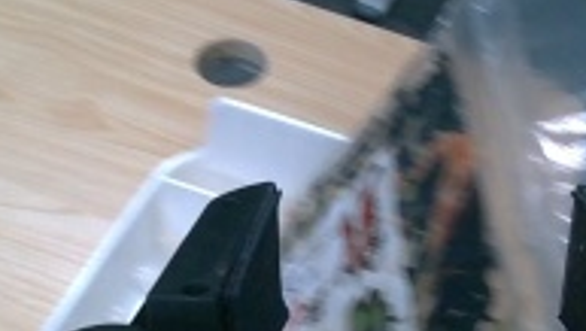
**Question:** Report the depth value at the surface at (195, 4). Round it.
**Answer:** 20 inches.

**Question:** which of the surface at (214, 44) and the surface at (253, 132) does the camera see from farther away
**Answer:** The surface at (214, 44).

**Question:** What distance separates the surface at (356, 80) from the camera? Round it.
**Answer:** 18 inches.

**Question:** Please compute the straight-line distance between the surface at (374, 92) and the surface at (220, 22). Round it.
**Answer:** 5 inches.

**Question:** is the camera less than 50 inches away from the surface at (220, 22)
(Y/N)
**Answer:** Y.

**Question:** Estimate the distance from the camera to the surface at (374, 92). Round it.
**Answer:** 18 inches.

